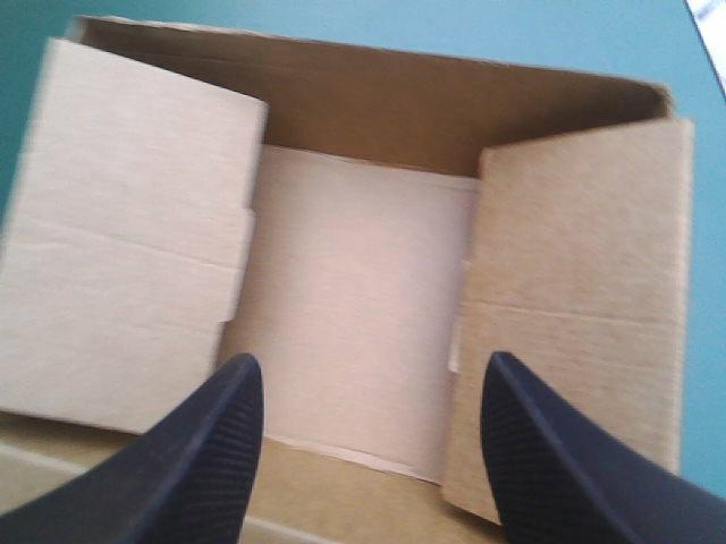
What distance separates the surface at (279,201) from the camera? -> around 36.2 cm
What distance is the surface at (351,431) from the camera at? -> around 32.3 cm
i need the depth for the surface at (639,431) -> around 20.8 cm
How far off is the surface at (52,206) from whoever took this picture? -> around 26.2 cm
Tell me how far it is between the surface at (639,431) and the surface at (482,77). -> around 16.1 cm
